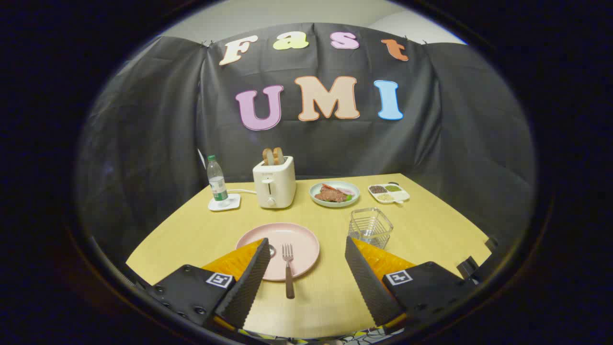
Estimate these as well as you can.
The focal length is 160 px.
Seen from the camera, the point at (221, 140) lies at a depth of 83.8 cm.
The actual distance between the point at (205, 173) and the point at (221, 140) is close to 28.4 cm.
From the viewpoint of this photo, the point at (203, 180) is 89.6 cm away.
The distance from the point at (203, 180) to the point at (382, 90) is 133.2 cm.
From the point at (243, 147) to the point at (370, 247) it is 92.1 cm.
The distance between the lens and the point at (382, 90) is 73.0 cm.
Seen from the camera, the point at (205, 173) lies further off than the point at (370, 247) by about 76.5 cm.
